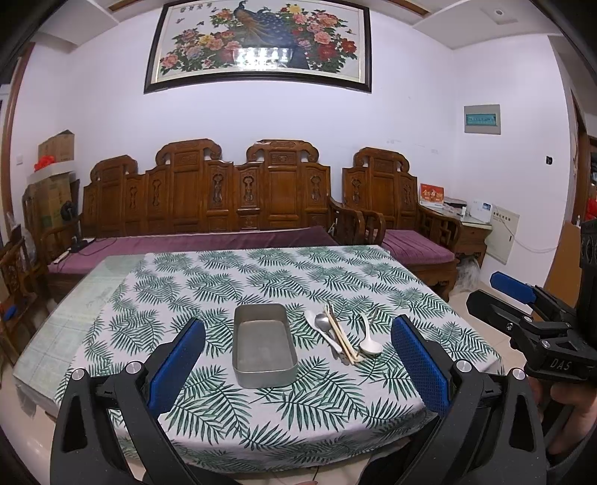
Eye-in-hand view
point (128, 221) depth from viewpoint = 5 feet.
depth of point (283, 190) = 5 feet.
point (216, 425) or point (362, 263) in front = Point (216, 425).
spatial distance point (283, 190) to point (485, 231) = 6 feet.
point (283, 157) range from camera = 5 feet.
